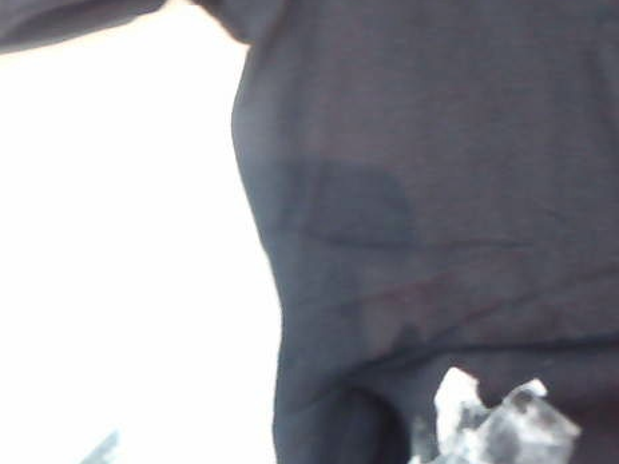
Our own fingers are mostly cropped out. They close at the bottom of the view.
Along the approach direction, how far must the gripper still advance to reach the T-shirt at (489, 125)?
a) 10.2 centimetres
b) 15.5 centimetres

a)

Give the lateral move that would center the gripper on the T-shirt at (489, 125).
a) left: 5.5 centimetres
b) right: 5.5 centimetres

b)

